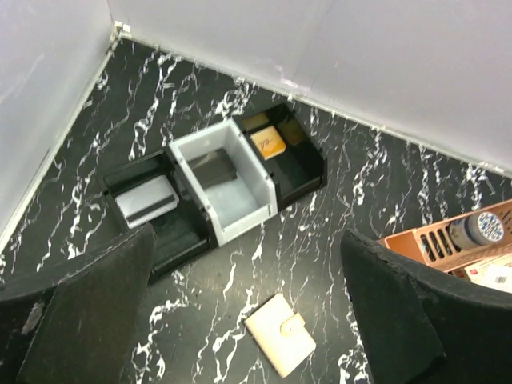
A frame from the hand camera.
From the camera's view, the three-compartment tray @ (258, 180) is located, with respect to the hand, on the right.
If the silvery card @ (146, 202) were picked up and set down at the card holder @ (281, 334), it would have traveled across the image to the right.
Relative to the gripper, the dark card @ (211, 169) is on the left.
